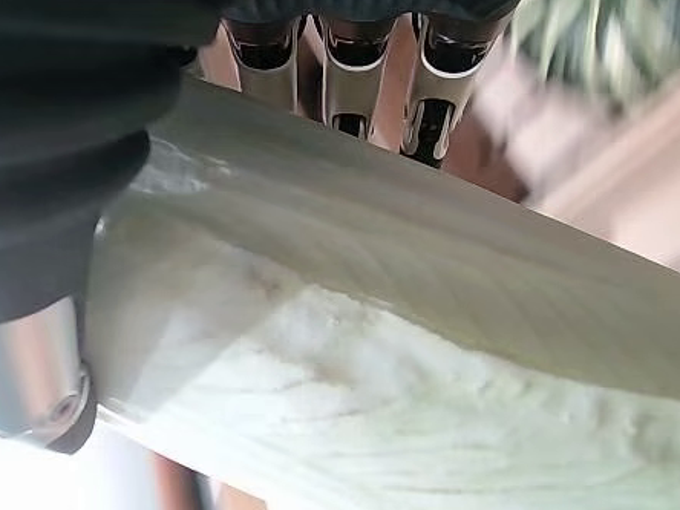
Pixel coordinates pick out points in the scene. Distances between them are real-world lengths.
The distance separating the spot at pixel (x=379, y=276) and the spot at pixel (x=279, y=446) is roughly 0.039 m.
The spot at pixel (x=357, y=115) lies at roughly 0.159 m from the camera.
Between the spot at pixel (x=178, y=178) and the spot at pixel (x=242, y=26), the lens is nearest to the spot at pixel (x=178, y=178).
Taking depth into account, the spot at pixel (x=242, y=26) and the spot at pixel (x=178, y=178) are 0.044 m apart.
